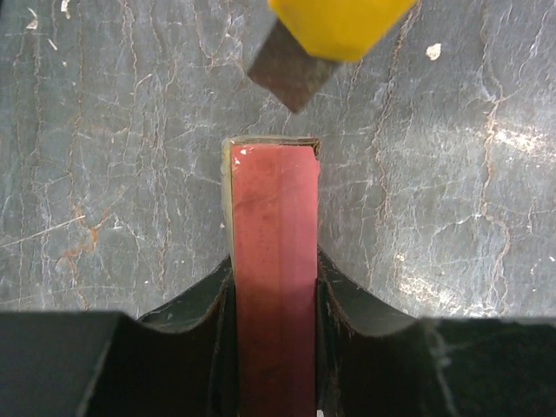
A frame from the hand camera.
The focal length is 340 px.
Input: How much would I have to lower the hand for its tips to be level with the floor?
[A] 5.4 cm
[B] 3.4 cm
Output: [B]
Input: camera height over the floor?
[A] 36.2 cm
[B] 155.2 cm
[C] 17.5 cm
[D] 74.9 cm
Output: [C]
